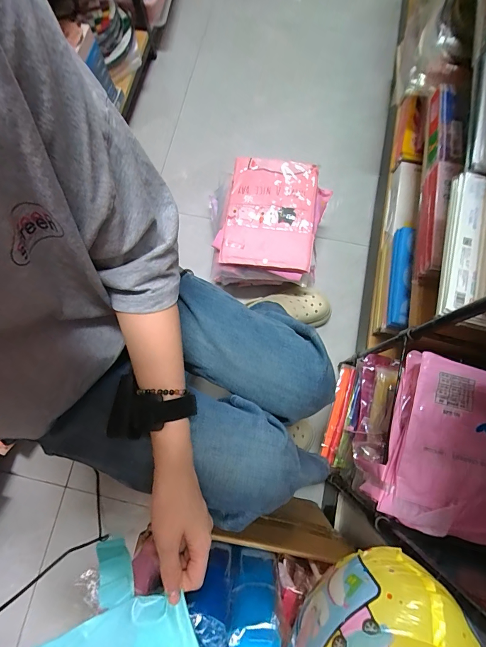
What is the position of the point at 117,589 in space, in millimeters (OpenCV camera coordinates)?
(-121, 256, 313)

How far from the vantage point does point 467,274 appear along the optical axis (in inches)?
16.72

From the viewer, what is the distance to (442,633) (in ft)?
0.72

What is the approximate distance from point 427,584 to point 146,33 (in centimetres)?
151.9

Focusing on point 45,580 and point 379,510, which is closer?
point 379,510

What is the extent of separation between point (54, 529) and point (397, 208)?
1.17m

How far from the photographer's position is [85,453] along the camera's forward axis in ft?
1.32

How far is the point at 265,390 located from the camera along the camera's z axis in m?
0.42

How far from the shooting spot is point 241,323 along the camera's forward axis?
44.2 centimetres

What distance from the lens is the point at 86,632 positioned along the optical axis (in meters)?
0.30

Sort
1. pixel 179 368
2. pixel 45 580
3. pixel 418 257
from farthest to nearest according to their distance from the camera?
1. pixel 45 580
2. pixel 418 257
3. pixel 179 368

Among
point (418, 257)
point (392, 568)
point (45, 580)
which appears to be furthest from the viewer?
point (45, 580)

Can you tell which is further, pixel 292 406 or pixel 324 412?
pixel 324 412

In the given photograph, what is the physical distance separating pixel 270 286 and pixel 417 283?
0.39m

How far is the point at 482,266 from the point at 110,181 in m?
0.43

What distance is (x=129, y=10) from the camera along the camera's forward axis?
104.7 centimetres

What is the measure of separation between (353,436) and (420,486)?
0.18 metres

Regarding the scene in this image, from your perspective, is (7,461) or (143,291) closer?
(143,291)

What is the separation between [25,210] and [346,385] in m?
0.64

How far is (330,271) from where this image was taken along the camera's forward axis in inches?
38.10

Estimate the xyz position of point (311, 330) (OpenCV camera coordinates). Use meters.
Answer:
(0.095, 0.010, 0.456)

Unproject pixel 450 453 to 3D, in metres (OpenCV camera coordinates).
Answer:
(0.265, 0.166, 0.416)

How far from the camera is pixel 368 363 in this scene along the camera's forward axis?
2.098 feet
